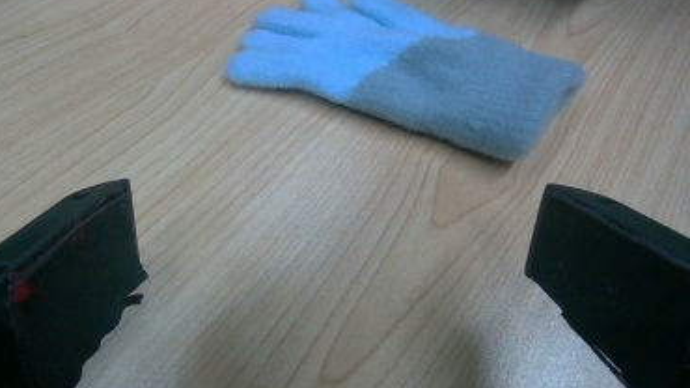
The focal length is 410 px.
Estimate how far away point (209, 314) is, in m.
0.115
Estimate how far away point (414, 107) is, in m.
0.146
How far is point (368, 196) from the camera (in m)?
0.137
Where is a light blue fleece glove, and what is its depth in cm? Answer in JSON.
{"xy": [427, 75], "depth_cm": 15.2}
